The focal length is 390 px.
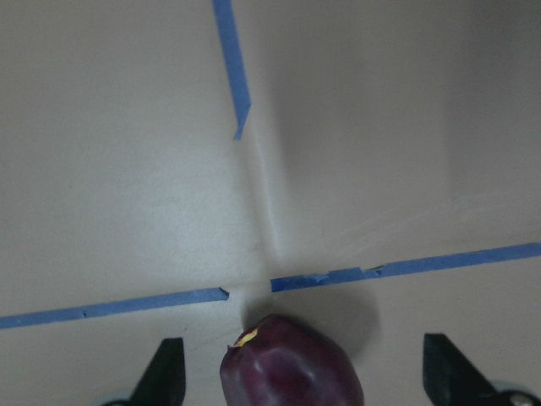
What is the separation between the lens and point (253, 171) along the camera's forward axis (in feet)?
0.77

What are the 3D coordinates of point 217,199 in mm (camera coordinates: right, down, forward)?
(-33, -2, 240)

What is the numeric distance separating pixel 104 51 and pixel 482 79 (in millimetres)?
205

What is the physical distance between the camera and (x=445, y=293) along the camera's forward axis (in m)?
0.26

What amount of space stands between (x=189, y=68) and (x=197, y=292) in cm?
14.1

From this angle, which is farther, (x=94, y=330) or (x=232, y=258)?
(x=94, y=330)

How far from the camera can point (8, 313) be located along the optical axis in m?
0.27

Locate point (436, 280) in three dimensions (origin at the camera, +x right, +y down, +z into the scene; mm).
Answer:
(106, 50, 253)

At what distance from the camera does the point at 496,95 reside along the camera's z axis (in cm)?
21.4

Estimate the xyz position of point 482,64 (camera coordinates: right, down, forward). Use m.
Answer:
(0.112, -0.074, 0.209)

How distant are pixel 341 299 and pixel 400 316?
4.1 centimetres

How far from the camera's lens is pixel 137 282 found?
26.2cm

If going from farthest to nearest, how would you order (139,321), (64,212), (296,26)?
(139,321), (64,212), (296,26)

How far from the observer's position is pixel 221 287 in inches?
10.26

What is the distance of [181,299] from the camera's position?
0.868 feet

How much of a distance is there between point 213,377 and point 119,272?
0.10 m

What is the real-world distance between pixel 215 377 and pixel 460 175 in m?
0.22

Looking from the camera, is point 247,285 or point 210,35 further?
point 247,285

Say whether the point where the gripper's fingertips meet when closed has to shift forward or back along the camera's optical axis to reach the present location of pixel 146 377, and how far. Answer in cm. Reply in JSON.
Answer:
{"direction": "back", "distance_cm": 4.3}

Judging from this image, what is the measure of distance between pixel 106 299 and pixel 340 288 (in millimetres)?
157

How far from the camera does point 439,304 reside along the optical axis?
259 millimetres

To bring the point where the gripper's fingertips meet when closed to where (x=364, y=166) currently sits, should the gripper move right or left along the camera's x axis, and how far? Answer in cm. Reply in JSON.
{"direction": "right", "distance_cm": 4.2}

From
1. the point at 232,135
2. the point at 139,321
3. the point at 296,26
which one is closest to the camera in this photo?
the point at 296,26

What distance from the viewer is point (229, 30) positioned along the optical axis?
0.21 meters

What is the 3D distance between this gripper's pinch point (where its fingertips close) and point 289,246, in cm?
9.4

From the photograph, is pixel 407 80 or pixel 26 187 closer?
pixel 407 80

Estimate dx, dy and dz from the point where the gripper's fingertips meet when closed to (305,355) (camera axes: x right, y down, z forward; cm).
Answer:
(0.7, 3.0, 6.5)
